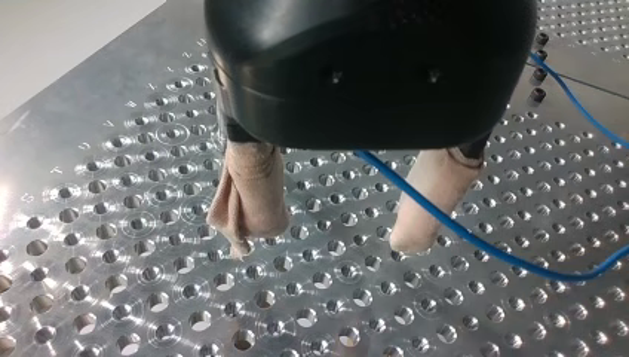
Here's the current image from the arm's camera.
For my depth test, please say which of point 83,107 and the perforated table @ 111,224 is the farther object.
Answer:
point 83,107
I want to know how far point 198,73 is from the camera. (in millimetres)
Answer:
295 millimetres
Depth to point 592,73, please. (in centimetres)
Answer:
37.4 centimetres
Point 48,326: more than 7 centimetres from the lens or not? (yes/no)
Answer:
yes
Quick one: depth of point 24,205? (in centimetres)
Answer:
21.3 centimetres
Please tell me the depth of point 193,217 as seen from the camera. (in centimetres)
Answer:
22.3 centimetres
